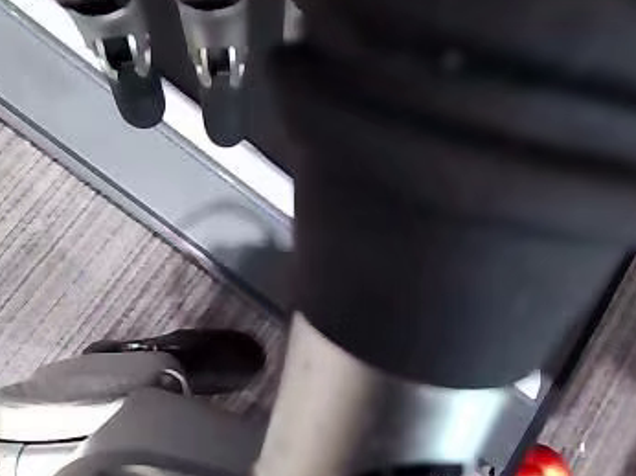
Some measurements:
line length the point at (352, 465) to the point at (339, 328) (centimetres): 2
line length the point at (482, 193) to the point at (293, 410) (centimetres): 5
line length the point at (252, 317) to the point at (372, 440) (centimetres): 50
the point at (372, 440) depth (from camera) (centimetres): 8
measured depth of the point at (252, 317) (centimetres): 58
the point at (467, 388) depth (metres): 0.08
